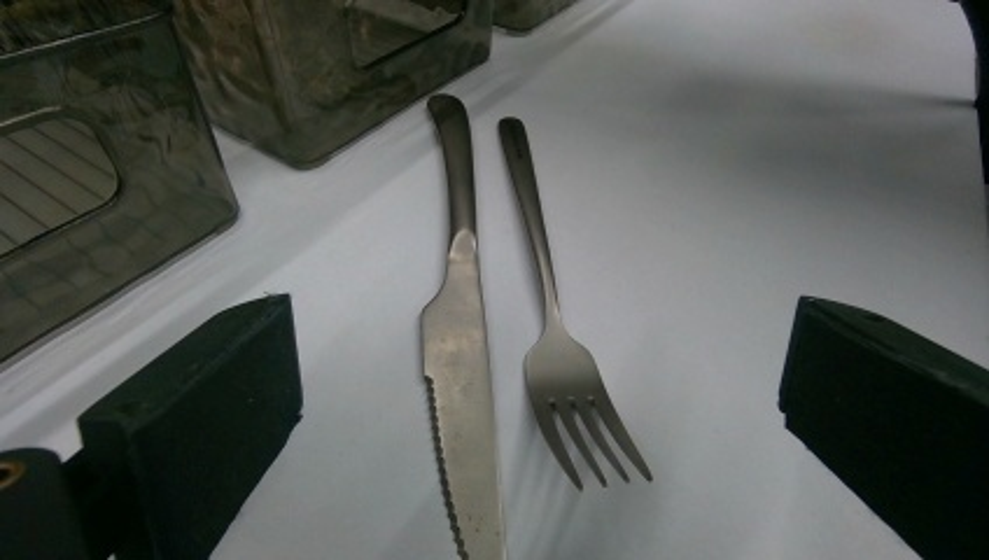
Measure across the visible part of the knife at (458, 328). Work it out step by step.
Actual size ≈ 2.0 cm
Edge pixels: (423, 331), (483, 326)
Size in pixels = sqrt((483 - 423)^2 + (331 - 326)^2) = 60 px
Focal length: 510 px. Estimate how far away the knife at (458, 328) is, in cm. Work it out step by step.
Depth = focal length * actual size / size in pixels = 510 * 2.0 / 60 = 17.0 cm
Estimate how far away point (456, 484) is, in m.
0.133
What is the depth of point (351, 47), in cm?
20.8
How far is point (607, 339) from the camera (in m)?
0.170
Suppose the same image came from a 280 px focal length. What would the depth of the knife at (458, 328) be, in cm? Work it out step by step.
Depth = focal length * actual size / size in pixels = 280 * 2.0 / 60 = 9.3 cm
